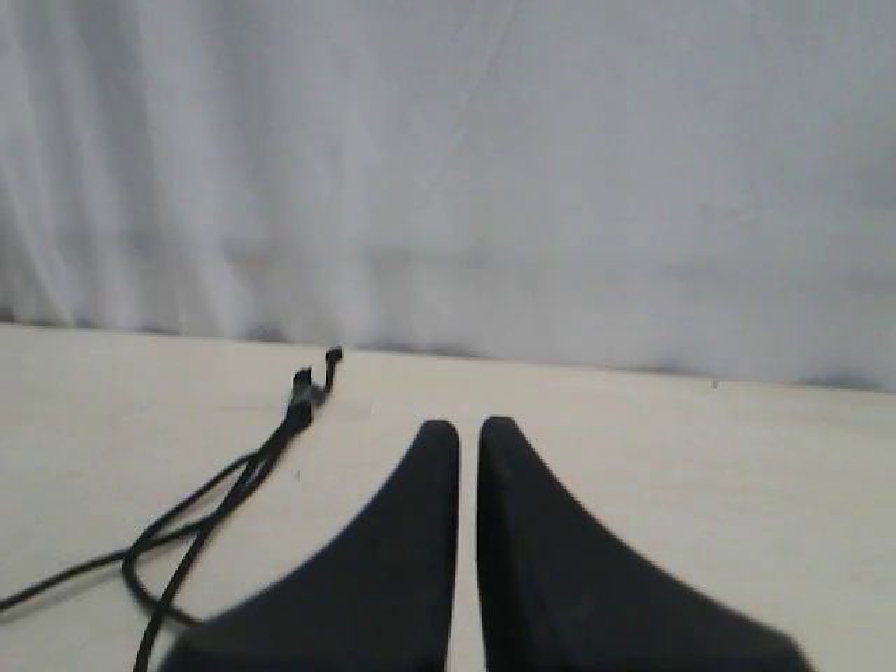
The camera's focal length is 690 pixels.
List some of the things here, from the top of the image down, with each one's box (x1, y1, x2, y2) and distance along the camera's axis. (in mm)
- white curtain: [0, 0, 896, 389]; 626 mm
- black cable: [0, 349, 343, 672]; 556 mm

